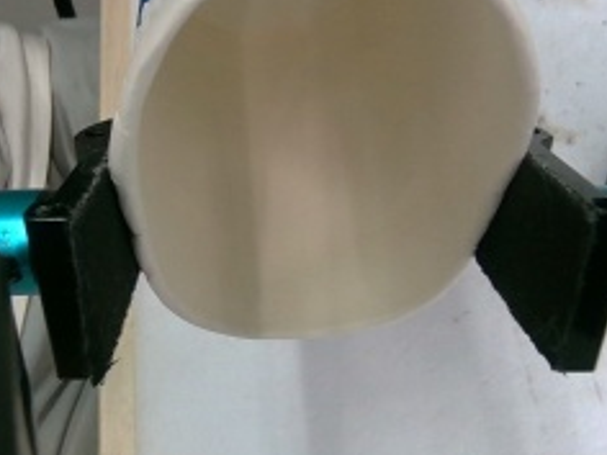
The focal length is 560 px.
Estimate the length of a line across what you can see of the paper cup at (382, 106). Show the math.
Physical size ≈ 6.5 cm
Edges: (122, 106), (536, 106)
Size in the image = 536 - 122 = 414 px
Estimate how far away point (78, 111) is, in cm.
34.2
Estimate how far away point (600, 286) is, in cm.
7.8
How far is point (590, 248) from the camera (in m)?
0.075
